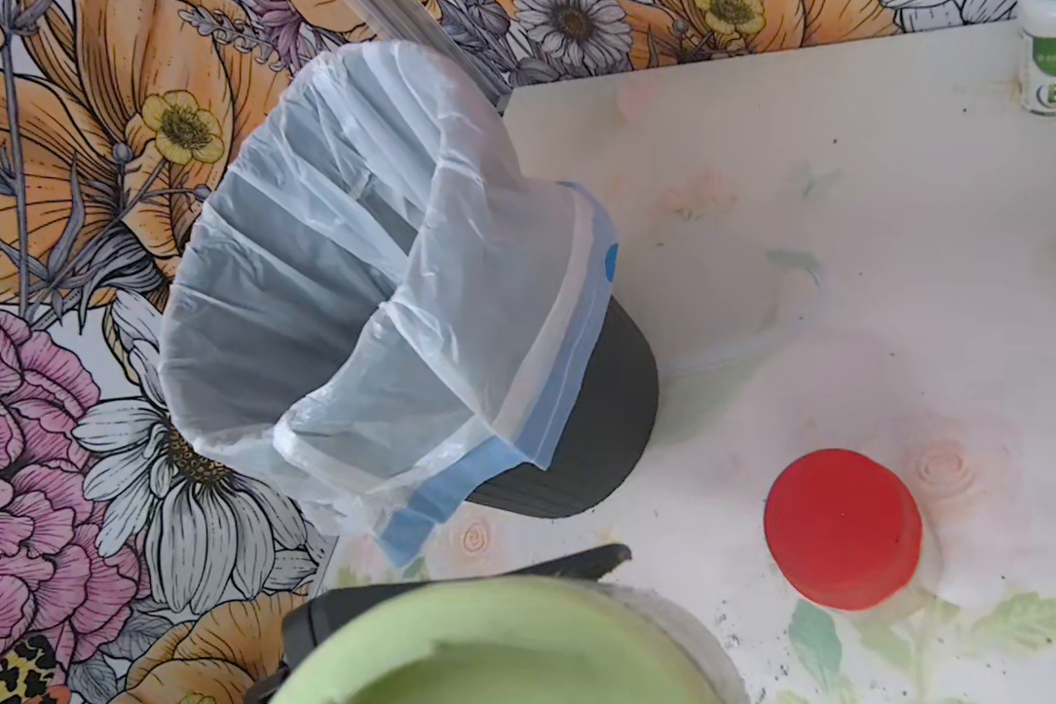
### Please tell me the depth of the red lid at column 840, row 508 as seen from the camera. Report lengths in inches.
12.1 in

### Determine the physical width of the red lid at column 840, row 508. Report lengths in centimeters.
6.7 cm

